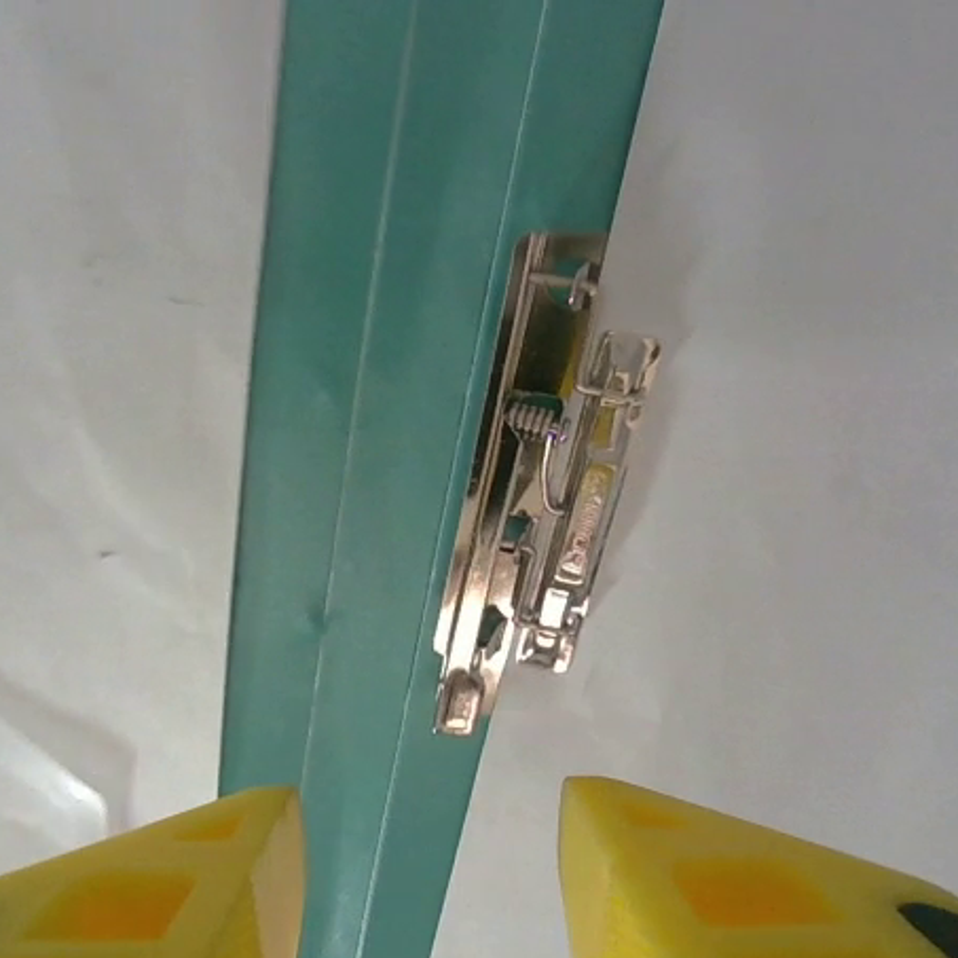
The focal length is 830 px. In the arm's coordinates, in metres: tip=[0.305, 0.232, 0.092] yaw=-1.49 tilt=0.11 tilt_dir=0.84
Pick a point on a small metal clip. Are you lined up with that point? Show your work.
Small metal clip: pixel (548, 487)
Where the gripper would land: (458, 548)
Error right in the image ~ 0.017 m
Error up in the image ~ 0.013 m
Image right, in the arm's axes = (cos(yaw), sin(yaw)) = (cos(-1.49), sin(-1.49)) = (0.081, -0.997)
Image up, in the arm's axes = (-sin(yaw), cos(yaw)) = (0.997, 0.081)
Move = error right * image right + error up * image up = 0.017 * (0.081, -0.997) + 0.013 * (0.997, 0.081) = (0.014, -0.016) m
Goal = tip + move = (0.305, 0.232) + (0.014, -0.016) = (0.319, 0.216) m
Distance to move = sqrt(0.014**2 + (-0.016)**2) = 0.021 m
Lined up (within 0.02 m)? 0.021 >= 0.02, so no
